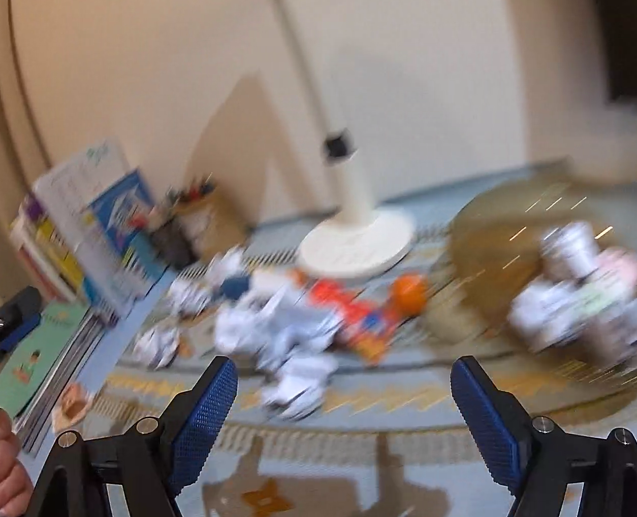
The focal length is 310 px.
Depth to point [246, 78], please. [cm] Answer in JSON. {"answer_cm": 39.9}
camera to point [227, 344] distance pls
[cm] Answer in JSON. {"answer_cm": 23.7}
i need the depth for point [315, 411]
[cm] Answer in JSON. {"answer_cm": 23.4}
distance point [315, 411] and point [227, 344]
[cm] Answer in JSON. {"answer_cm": 9.0}
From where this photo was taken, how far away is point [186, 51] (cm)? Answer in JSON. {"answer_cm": 38.1}
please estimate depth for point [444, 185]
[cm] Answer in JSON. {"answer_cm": 43.4}
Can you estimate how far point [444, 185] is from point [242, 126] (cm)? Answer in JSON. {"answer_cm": 32.3}
